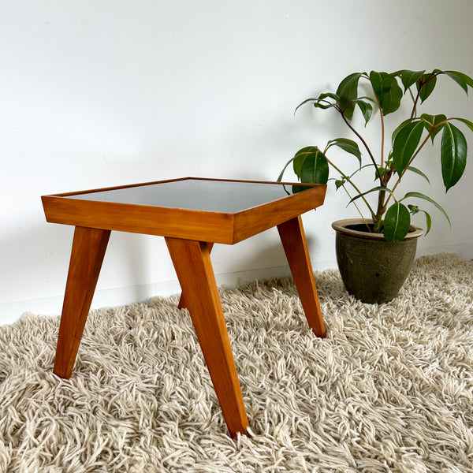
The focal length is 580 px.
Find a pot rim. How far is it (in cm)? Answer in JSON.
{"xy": [367, 234], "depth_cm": 147.6}
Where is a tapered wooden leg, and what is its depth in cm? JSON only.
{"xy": [210, 326], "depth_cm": 99.5}
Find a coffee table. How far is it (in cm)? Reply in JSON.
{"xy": [190, 255], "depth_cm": 98.9}
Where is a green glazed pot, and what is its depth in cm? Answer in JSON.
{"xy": [373, 260], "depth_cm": 148.4}
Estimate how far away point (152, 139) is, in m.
1.484
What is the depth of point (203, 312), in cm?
99.6
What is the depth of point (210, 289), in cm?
98.5
